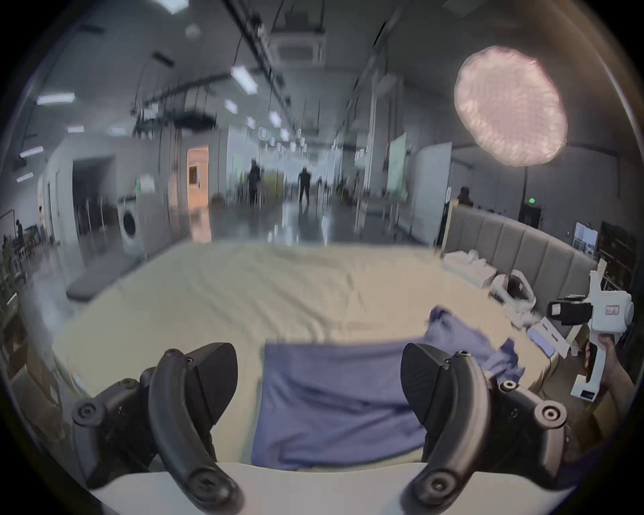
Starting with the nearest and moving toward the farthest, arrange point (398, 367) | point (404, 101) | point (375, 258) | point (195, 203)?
point (398, 367)
point (375, 258)
point (404, 101)
point (195, 203)

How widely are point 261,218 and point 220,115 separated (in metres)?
5.092

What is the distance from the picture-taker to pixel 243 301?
1.886ft

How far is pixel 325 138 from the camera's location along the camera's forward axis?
636.8cm

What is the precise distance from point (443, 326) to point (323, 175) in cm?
718.9

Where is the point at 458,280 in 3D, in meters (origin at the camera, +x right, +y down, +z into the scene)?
(0.690, 0.114, 0.806)

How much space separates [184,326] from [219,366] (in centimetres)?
51.1

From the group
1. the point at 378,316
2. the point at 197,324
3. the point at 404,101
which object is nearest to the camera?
the point at 197,324

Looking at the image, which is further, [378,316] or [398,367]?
[378,316]

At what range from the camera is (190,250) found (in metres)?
0.951

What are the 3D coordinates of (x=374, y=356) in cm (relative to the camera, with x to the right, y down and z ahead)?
(12.6, 23.6, 40.7)

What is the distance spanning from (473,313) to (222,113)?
8542mm

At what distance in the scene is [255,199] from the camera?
235.80 inches

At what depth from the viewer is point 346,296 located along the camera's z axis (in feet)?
2.136

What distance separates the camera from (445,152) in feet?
7.587

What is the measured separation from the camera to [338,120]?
19.943ft

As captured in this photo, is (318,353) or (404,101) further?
(404,101)

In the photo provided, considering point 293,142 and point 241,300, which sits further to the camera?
point 293,142

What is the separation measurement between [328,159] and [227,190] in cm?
395.3

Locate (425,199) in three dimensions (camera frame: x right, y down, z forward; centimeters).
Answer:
(194.0, -111.2, 314.3)

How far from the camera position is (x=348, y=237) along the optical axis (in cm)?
328.7

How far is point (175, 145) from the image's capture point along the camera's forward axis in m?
4.954

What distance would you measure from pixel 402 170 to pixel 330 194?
370.2cm
